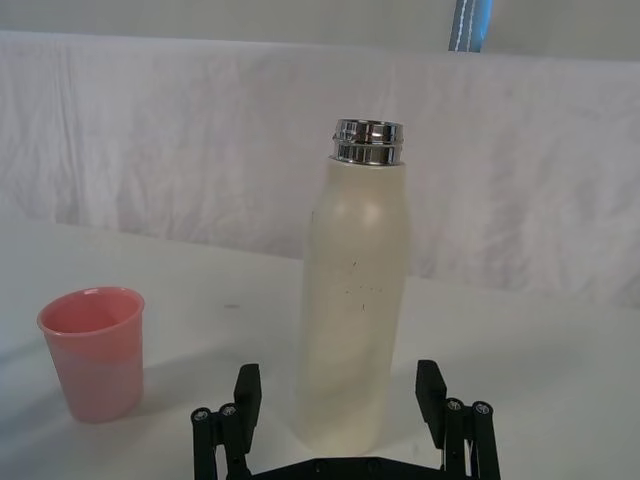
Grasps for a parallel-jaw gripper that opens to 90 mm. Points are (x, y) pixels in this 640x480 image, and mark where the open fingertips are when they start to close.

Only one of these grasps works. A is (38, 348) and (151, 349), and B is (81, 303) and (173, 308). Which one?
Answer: A

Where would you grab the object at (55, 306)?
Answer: [[26, 360], [161, 328]]

